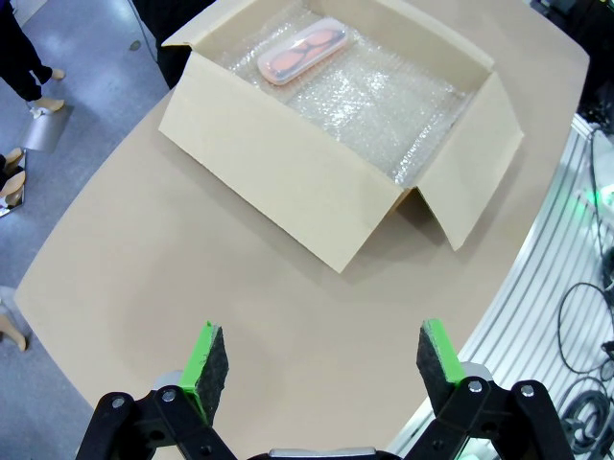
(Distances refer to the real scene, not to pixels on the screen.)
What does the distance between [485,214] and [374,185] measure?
215mm

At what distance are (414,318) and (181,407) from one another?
1.311ft

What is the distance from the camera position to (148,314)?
0.436 metres

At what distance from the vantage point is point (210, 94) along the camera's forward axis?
0.425 meters

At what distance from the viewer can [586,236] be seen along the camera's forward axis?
2.020 ft

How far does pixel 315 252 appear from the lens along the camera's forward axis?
0.427 metres

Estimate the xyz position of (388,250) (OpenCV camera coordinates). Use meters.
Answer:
(0.110, 0.021, 0.459)

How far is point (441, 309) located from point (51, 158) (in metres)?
1.824

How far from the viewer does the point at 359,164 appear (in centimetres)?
37.8

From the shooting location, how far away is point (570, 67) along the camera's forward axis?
0.552 m

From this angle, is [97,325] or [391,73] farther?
[391,73]

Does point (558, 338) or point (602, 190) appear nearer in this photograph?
point (558, 338)

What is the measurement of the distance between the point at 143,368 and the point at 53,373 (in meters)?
1.270

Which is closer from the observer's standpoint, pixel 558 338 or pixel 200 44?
pixel 200 44

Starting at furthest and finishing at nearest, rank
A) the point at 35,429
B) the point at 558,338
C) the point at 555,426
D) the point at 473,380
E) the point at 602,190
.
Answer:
the point at 35,429 → the point at 602,190 → the point at 558,338 → the point at 473,380 → the point at 555,426

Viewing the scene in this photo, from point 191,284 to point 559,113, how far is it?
28.28 inches

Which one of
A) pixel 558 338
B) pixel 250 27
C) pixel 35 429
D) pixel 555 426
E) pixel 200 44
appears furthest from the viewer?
pixel 35 429

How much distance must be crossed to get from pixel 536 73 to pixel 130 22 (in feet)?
6.775

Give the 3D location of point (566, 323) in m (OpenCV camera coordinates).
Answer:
(0.547, 0.186, 0.571)

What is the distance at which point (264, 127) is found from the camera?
0.409 metres

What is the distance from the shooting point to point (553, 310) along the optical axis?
1.895 feet

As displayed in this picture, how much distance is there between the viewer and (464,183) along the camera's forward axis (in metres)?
0.400

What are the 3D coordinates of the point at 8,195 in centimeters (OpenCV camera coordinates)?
(-156.7, -20.7, 133.5)
